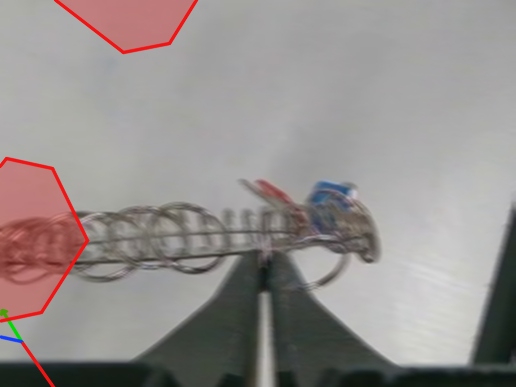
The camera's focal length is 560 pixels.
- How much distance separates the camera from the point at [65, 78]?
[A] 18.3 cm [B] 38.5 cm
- [B] 38.5 cm
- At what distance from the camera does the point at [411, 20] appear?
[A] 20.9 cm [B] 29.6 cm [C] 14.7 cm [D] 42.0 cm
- [D] 42.0 cm
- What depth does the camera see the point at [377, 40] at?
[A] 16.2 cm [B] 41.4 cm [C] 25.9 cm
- [B] 41.4 cm
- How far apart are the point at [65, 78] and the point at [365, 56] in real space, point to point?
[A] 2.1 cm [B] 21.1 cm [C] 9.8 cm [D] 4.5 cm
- [B] 21.1 cm
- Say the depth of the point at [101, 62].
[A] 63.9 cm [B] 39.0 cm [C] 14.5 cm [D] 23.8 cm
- [B] 39.0 cm
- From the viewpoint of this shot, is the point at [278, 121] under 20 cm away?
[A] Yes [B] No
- [B] No
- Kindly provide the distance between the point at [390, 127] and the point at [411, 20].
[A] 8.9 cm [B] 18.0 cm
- [A] 8.9 cm
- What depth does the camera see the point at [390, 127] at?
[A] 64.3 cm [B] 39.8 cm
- [B] 39.8 cm
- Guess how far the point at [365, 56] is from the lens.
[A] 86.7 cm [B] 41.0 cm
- [B] 41.0 cm
